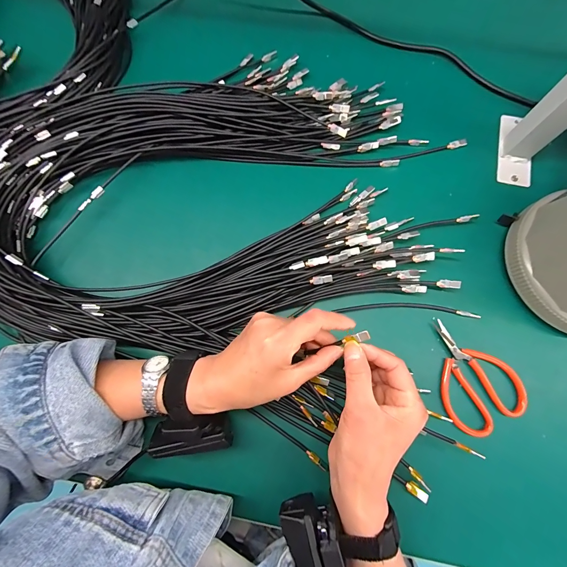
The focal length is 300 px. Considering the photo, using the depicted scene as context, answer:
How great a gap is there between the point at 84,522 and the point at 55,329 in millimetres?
184

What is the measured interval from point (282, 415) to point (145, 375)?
14.0 centimetres

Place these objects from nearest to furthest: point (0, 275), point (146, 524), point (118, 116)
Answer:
point (146, 524) → point (0, 275) → point (118, 116)

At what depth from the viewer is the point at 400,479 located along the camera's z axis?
0.29m

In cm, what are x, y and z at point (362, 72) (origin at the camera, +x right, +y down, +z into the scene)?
(11.2, -29.9, 42.7)

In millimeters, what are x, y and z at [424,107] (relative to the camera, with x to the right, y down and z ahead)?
(186, -232, 397)

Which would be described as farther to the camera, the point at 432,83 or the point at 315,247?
the point at 432,83

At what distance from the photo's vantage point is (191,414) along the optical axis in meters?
0.26

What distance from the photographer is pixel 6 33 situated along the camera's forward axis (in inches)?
16.48

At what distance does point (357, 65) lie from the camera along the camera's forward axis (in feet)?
1.41

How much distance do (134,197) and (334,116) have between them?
27.1cm

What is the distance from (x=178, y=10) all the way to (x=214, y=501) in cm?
62.6

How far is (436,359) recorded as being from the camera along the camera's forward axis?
0.32 metres

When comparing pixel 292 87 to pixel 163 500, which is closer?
pixel 163 500

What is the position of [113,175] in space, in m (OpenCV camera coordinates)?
(-0.208, -0.133, 0.371)

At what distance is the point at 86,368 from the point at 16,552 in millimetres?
118

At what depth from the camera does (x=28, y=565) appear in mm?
168

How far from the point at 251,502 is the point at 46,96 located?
0.55 metres

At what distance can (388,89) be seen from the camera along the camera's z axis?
409 millimetres

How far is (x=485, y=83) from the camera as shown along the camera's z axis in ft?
1.34

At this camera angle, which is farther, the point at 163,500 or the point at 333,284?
the point at 333,284

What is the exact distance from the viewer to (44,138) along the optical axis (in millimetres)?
376

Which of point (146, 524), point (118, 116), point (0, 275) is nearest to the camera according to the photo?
point (146, 524)
